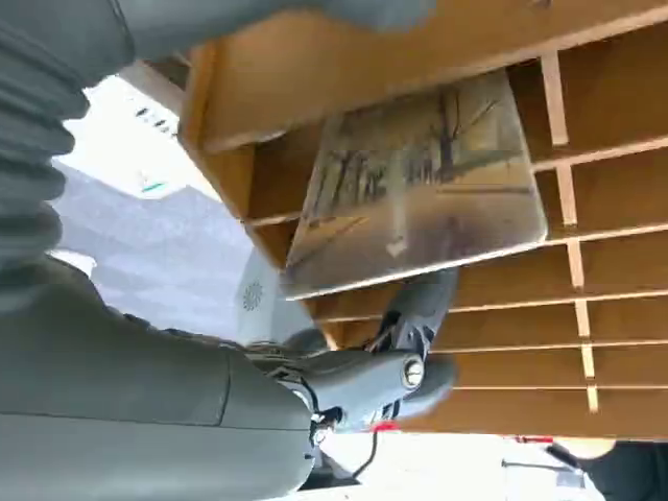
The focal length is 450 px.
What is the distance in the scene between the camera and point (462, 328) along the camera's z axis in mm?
176

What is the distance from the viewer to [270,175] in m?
0.15

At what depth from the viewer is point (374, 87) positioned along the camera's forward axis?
0.342ft

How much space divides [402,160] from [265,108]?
0.138ft

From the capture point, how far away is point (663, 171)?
0.11 m

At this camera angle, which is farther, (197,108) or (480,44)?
(197,108)

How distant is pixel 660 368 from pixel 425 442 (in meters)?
5.12

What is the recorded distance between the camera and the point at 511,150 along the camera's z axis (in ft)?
0.28

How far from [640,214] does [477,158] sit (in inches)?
2.10

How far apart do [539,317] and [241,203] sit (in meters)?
0.11

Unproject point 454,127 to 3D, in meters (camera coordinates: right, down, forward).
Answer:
(0.027, -0.027, 0.099)

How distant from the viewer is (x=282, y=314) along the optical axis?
4.512 feet

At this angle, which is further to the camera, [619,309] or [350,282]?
[619,309]

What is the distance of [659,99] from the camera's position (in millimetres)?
94

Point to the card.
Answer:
[421,183]

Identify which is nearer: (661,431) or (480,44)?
(480,44)

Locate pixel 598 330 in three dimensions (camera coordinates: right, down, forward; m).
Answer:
(0.092, 0.028, 0.151)

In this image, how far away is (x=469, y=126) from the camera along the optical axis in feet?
0.32
